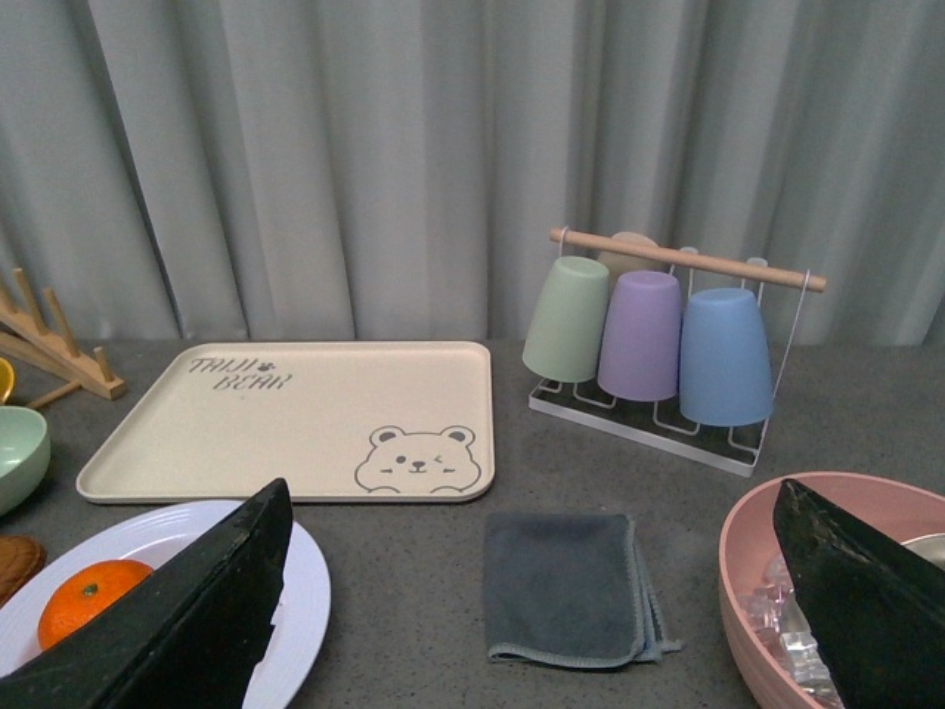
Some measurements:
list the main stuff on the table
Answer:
cream tray, cups on a rack, folded cloth, white plate, orange fruit, pink bowl, green bowl, wooden rack
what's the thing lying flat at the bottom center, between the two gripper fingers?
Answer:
It's a folded dark grey cloth.
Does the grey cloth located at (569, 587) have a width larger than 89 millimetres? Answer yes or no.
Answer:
yes
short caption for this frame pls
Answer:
Robot gripper facing a tabletop of kitchenware
